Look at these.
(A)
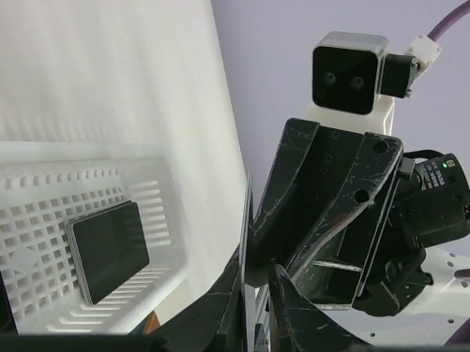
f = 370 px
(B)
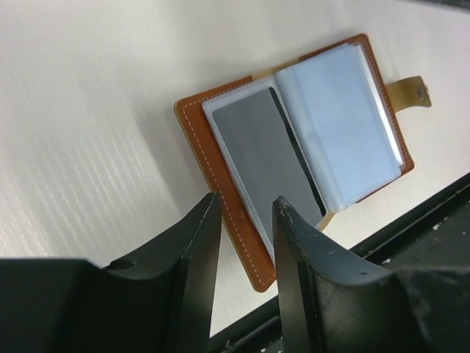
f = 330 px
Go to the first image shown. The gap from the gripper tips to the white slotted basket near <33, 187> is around 0.143 m.
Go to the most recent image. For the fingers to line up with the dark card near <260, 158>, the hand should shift 0.009 m right.
